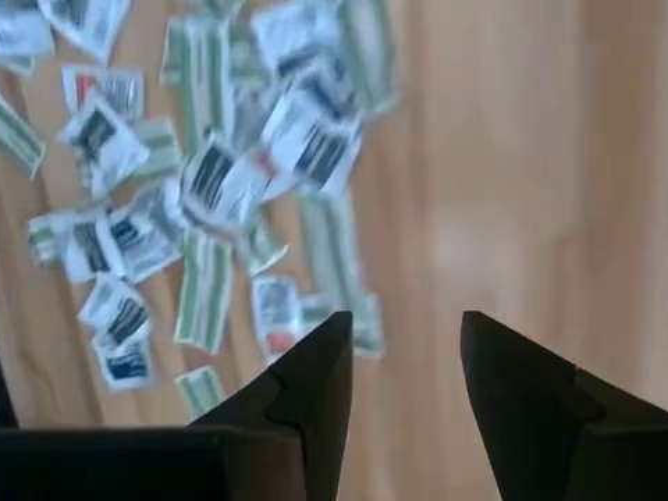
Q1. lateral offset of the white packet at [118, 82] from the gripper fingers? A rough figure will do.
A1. Left 0.17 m.

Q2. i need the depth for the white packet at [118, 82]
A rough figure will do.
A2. About 0.28 m.

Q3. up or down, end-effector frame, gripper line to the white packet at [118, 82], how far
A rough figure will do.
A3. Up 0.06 m.

